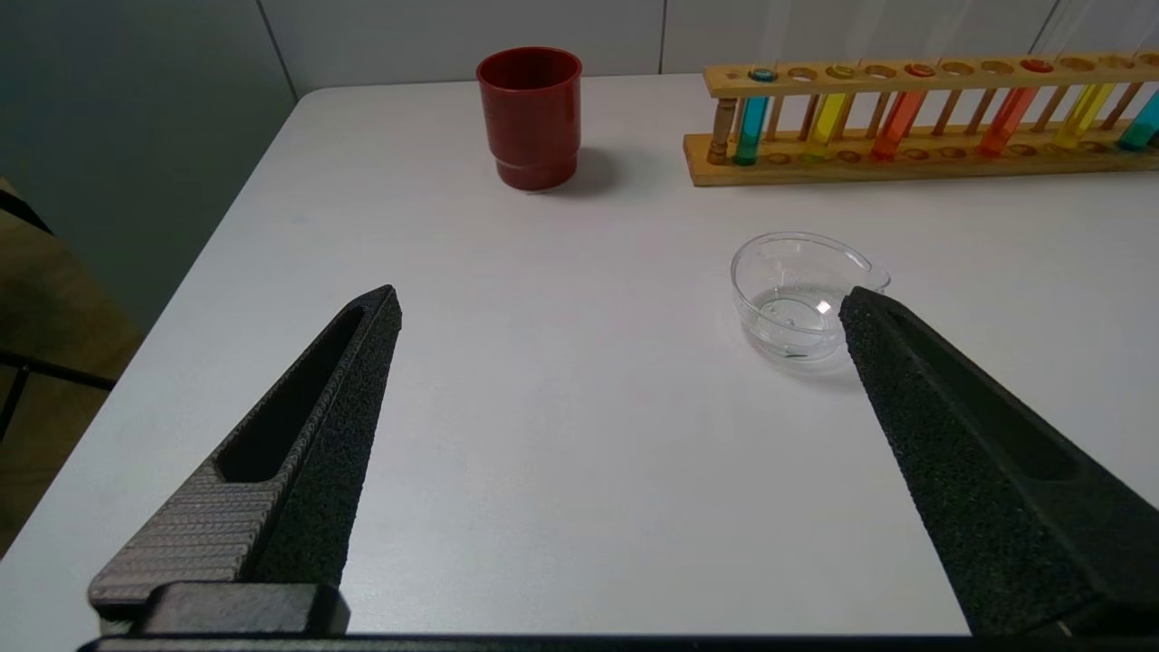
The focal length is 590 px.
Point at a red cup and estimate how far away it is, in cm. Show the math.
Position in the image: (529, 75)
Edge pixels: (529, 47), (529, 189)
Apparent size = 189 - 47 = 142 px
Real size ~ 11.6 cm
Depth = focal length * real size / apparent size = 590 * 11.6 / 142 = 48.2 cm
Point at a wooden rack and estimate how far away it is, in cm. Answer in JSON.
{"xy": [939, 155], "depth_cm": 48.6}
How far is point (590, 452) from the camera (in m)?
0.320
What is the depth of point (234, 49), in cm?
61.6
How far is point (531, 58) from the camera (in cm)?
48.0
